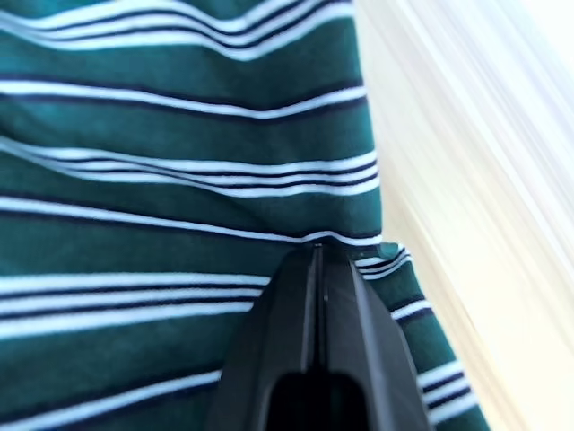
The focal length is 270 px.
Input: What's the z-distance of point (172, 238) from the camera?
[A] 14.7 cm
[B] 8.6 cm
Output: B
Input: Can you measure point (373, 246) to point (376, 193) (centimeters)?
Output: 1.8 cm.
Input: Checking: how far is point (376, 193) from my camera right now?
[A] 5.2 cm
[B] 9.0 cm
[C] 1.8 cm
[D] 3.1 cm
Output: B
